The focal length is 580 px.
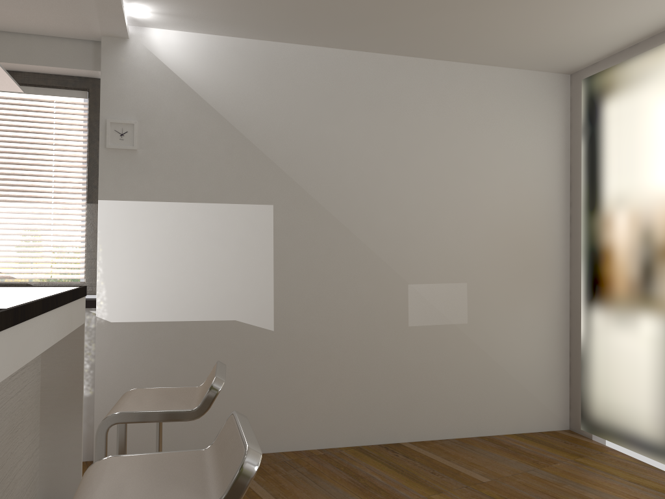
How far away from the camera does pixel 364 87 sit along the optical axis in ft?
13.3

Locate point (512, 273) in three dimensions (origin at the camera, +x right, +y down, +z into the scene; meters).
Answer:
(1.35, 0.18, 4.33)

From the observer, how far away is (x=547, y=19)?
3.48 metres

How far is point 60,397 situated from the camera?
3.00m

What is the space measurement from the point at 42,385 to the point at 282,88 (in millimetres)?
2318

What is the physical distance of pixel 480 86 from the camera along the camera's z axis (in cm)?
428

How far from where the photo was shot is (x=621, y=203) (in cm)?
393

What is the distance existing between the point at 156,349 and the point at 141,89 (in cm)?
165

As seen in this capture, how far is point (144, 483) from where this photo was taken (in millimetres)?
1385

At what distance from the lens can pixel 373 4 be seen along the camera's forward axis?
3298 mm

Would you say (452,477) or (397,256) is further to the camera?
(397,256)

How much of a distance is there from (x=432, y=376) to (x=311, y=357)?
915 mm

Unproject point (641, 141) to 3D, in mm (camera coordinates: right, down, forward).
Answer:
(2023, -707, 3765)

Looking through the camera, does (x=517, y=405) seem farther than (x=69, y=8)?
Yes

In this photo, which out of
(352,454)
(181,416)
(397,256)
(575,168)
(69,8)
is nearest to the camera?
(181,416)

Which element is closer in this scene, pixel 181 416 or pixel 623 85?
pixel 181 416

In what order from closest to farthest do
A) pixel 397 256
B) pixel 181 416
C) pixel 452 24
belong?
pixel 181 416
pixel 452 24
pixel 397 256

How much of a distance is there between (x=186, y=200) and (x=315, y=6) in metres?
1.43

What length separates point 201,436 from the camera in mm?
3712

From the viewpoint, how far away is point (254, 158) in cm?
383

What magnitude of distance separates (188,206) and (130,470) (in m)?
2.43

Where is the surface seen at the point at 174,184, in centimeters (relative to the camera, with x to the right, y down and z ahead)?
(-101, -41, 369)

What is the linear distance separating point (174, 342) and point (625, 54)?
11.8 ft
